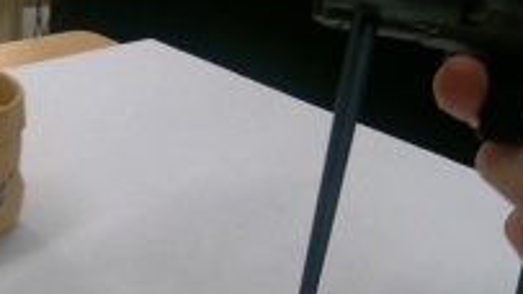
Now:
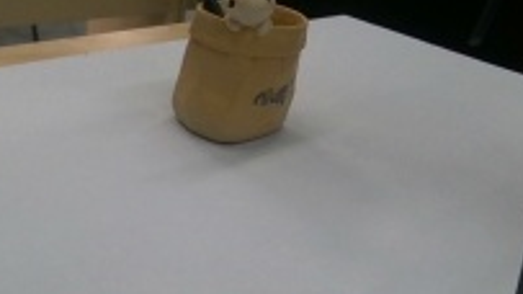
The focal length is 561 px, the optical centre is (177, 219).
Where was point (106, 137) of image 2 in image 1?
out of view
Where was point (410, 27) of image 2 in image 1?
[243, 38]
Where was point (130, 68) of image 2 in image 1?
out of view
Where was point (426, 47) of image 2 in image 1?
[234, 80]
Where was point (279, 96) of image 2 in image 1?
out of view
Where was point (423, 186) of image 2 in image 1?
out of view
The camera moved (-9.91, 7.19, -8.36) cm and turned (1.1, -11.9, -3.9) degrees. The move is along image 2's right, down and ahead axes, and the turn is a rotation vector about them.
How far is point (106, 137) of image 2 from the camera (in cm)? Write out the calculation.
Match in image 1: out of view, so can't triangulate
Depth ≈ 36.2 cm
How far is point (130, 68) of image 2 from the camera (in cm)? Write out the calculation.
Match in image 1: out of view, so can't triangulate
Depth ≈ 47.5 cm
